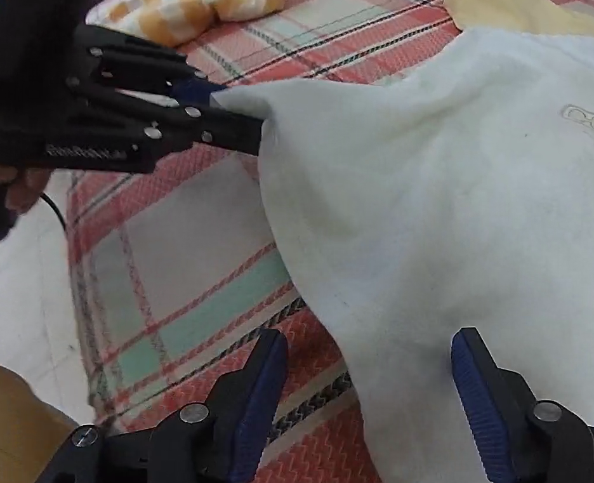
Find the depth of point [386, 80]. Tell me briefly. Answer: Looks like 0.257 m.
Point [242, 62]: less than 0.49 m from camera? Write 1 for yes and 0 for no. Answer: 1
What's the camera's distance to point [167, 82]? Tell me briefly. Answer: 0.197 m.
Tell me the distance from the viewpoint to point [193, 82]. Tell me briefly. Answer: Depth: 0.201 m.
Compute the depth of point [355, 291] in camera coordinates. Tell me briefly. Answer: Roughly 0.151 m from the viewpoint.
